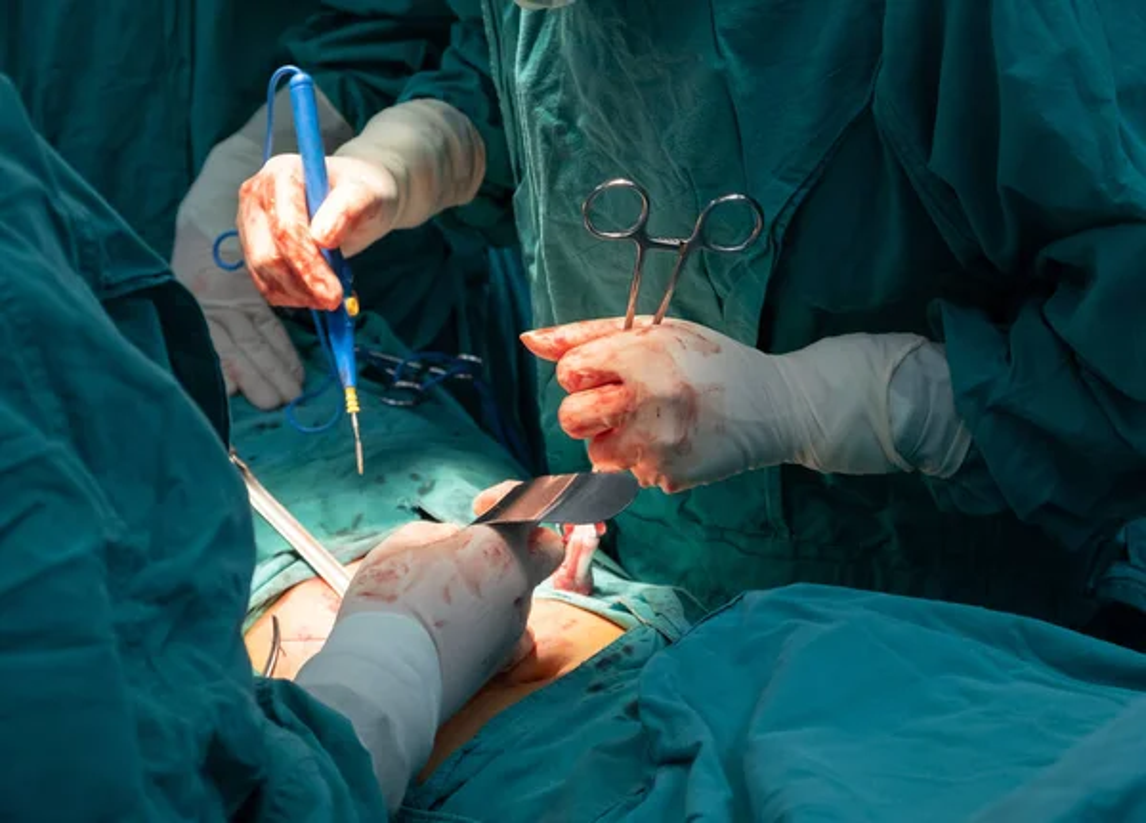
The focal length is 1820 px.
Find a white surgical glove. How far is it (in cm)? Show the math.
Location: (751, 401)
Edge pixels: (526, 344), (957, 417)
Size in the image = √((957 − 526)² + (417 − 344)²) = 437 px
Actual size ≈ 20.9 cm
Depth = focal length × actual size / size in the image = 1820 × 20.9 / 437 = 87.0 cm
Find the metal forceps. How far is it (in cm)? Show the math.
Location: (665, 241)
Edge pixels: (591, 233), (763, 230)
Size in the image = √((763 − 591)² + (233 − 230)²) = 172 px
Actual size ≈ 8.2 cm
Depth = focal length × actual size / size in the image = 1820 × 8.2 / 172 = 86.8 cm
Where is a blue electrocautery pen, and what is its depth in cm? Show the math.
Location: (333, 258)
Edge pixels: (295, 67), (360, 472)
Size in the image = √((360 − 295)² + (472 − 67)²) = 410 px
Actual size ≈ 22.9 cm
Depth = focal length × actual size / size in the image = 1820 × 22.9 / 410 = 101.7 cm
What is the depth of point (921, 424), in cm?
86.3
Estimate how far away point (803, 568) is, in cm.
99.9
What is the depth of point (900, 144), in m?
0.822
